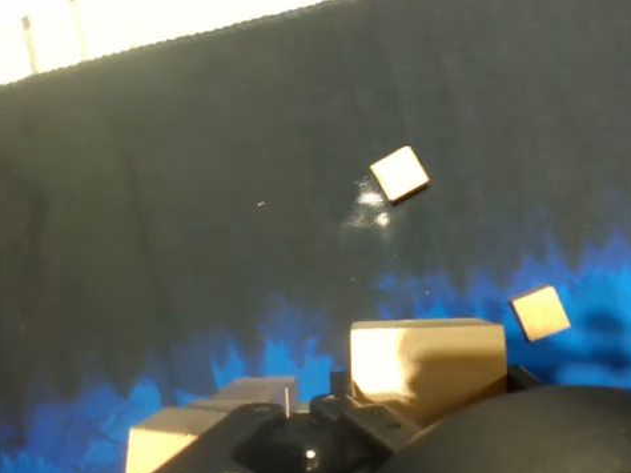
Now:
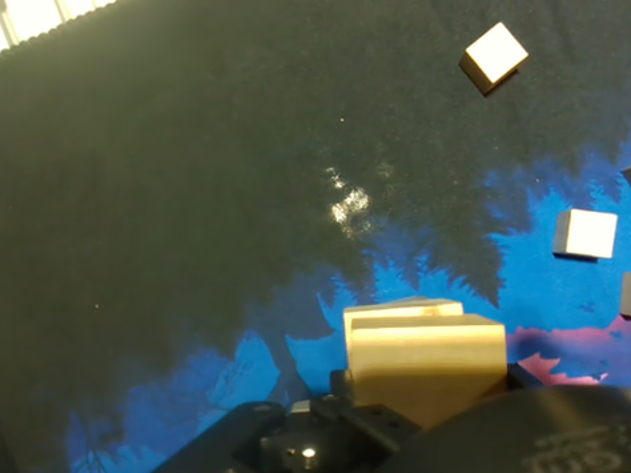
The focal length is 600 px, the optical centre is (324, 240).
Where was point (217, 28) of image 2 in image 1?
[168, 100]
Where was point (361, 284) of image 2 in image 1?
[252, 355]
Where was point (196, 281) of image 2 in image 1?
[109, 323]
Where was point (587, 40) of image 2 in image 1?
[499, 171]
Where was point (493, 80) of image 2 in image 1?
[394, 196]
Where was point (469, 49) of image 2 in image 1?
[374, 166]
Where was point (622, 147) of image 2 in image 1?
[512, 277]
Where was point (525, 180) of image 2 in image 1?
[416, 290]
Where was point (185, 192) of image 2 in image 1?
[114, 242]
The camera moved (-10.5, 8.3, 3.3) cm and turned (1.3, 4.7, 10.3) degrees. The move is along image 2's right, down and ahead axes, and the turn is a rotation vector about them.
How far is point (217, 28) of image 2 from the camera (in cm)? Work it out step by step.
Match in image 1: (168, 100)
Lens distortion: small
Corrected for the turn = (168, 100) rotated by (-1.3, -4.7, -10.3) degrees = (93, 146)
Disparity in x = 93 - 217 = -124 px
Pixels from centre = 93 - 324 = -231 px
Depth = (focal length × move right - pixels from centre × move ahead) / disparity = (600 × (-10.5) - (-231) × 3.3) / (-124) = (-6300 - (-762.3)) / (-124) = -5537.7 / (-124) = 44.7 cm
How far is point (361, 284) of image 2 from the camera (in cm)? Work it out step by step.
Match in image 1: (252, 355)
Lens distortion: small
Corrected for the turn = (252, 355) rotated by (-1.3, -4.7, -10.3) degrees = (225, 386)
Disparity in x = 225 - 361 = -136 px
Pixels from centre = 225 - 324 = -99 px
Depth = (focal length × move right - pixels from centre × move ahead) / disparity = (600 × (-10.5) - (-99) × 3.3) / (-136) = (-6300 - (-326.7)) / (-136) = -5973.3 / (-136) = 43.9 cm
